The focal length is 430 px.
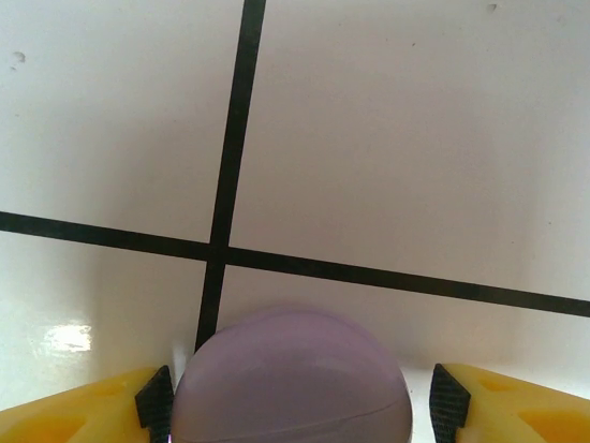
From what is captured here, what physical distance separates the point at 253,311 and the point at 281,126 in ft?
0.131

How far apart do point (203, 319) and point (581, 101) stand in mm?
92

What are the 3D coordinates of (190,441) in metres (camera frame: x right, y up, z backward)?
(-0.020, -0.042, -0.079)

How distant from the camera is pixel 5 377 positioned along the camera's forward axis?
3.58 inches

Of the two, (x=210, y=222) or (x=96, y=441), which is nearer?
(x=96, y=441)

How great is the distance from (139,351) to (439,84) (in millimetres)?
84

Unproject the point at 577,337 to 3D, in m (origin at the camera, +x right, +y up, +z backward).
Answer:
(0.068, -0.028, -0.101)

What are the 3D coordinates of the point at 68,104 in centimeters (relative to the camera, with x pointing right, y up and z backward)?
(-4.3, 2.2, -7.9)

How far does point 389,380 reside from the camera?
0.270 ft

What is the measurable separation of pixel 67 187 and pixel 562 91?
10.1 cm

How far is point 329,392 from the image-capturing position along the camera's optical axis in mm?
79

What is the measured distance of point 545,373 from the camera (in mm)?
103

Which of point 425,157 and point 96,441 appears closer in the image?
point 96,441

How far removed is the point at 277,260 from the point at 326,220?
13 mm

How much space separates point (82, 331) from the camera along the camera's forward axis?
9.0 cm

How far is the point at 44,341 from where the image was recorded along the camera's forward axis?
0.295 ft

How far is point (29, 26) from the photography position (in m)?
0.076

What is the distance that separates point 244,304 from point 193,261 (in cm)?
1.4

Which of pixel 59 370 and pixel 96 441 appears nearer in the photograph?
pixel 96 441

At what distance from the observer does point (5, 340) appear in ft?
0.292

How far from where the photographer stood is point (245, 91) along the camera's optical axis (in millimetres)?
81
